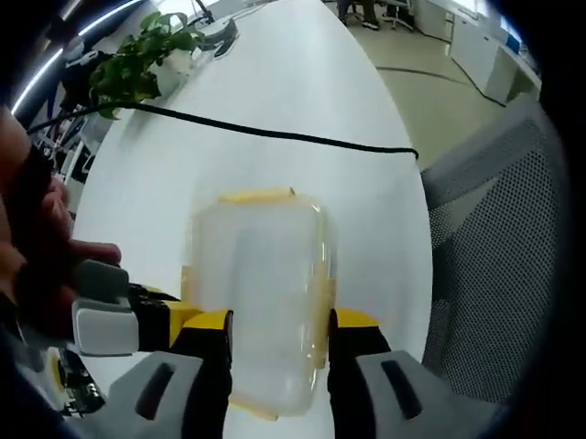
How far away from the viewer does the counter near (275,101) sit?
It's about 26.8 centimetres away.
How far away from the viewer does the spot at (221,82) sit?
It's about 33.8 centimetres away.
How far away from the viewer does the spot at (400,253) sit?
It's about 16.8 centimetres away.
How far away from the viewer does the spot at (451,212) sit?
It's about 15.6 centimetres away.
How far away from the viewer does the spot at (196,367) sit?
It's about 5.0 centimetres away.
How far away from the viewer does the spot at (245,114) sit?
It's about 27.5 centimetres away.
